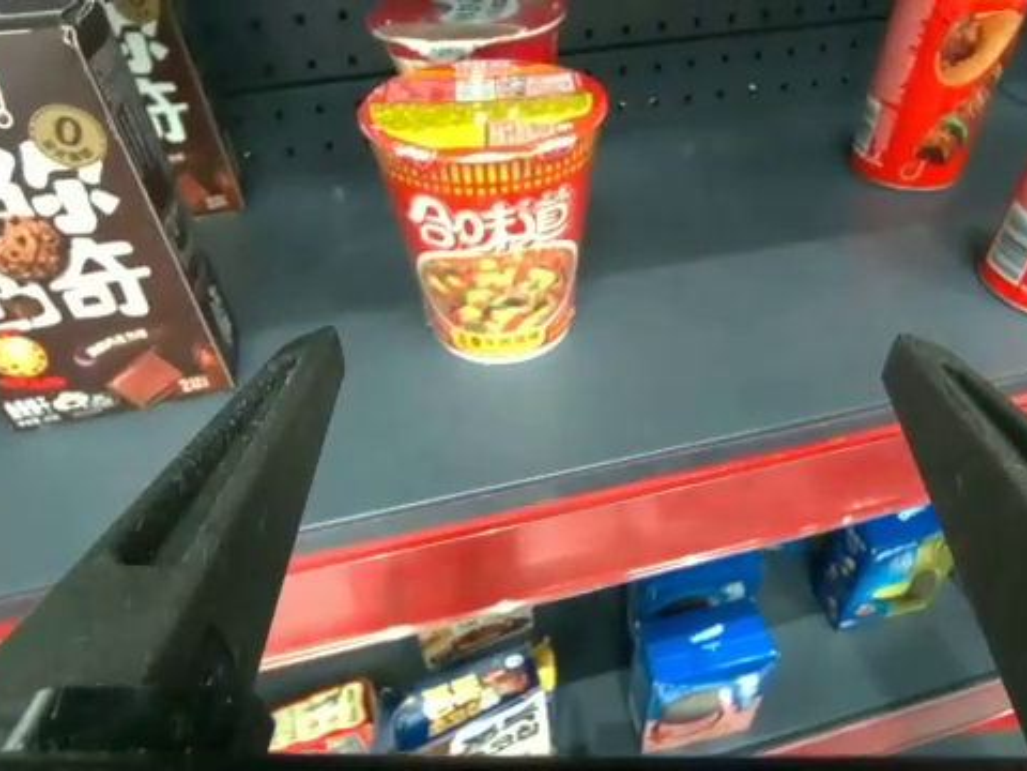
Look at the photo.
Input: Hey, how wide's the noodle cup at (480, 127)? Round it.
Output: approximately 3 inches
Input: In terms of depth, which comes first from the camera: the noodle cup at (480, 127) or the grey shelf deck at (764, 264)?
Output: the noodle cup
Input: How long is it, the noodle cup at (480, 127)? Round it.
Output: approximately 5 inches
